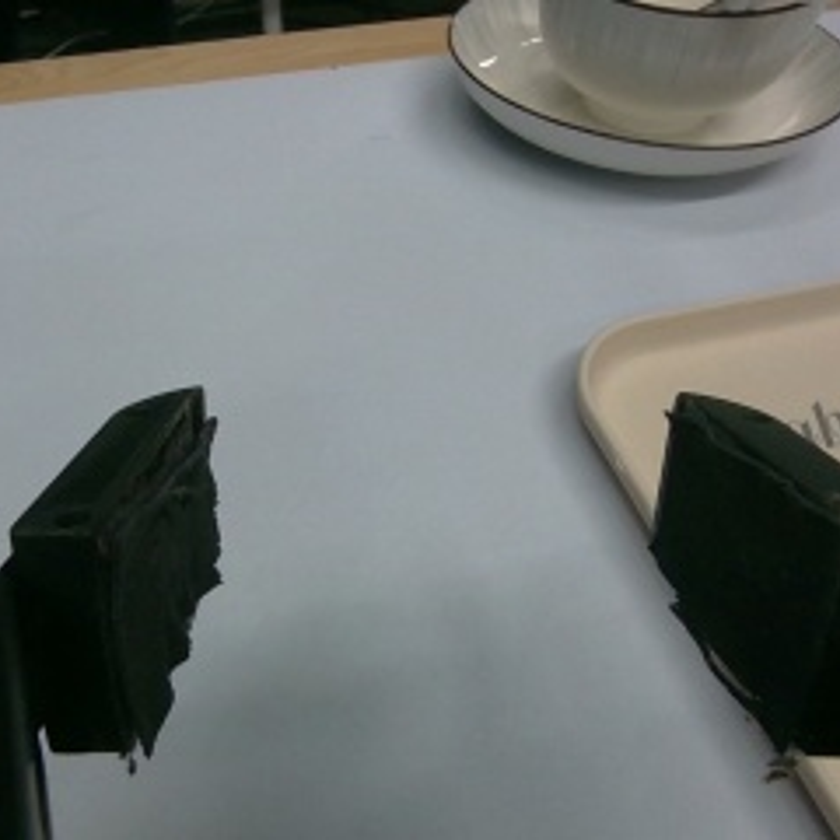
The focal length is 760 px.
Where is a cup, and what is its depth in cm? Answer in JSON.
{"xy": [663, 61], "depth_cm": 28.6}
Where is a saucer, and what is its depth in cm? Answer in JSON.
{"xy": [565, 127], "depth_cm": 29.6}
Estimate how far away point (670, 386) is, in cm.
24.0
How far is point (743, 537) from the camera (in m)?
0.085
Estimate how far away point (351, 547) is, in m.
0.206
